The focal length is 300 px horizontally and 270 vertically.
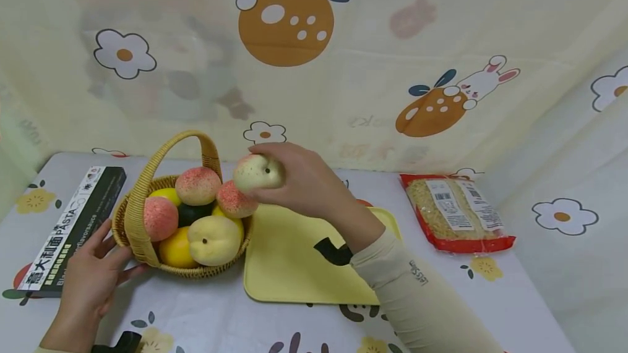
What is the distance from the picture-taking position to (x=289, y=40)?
44.3 centimetres

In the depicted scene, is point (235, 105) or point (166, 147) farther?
point (235, 105)

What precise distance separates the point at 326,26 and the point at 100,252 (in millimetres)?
499

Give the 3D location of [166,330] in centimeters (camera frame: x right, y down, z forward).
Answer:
(-22.3, 25.9, 43.6)

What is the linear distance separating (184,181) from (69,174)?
32.1cm

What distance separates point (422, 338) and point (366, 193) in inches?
16.10

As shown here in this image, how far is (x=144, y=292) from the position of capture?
0.467 m

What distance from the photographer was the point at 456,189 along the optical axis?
73.0 centimetres

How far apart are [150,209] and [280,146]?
0.218 meters

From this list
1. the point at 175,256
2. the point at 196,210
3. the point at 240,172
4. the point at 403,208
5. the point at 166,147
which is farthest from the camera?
the point at 403,208

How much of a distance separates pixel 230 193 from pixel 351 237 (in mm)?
215

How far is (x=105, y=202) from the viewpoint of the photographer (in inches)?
21.00

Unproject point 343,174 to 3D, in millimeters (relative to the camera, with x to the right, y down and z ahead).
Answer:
(68, -7, 752)

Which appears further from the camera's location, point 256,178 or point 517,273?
point 517,273

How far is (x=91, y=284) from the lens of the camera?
1.169 ft

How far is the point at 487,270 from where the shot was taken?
644 mm

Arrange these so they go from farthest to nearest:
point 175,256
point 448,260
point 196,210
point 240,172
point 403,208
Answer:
point 403,208 > point 448,260 > point 196,210 > point 175,256 > point 240,172

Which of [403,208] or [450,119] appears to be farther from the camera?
[403,208]

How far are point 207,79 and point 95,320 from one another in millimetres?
425

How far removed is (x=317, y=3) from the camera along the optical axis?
405mm

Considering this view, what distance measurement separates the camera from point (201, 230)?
42.5 centimetres

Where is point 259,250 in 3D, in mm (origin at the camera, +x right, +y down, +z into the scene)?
(-102, 154, 560)

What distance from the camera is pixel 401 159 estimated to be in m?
0.753
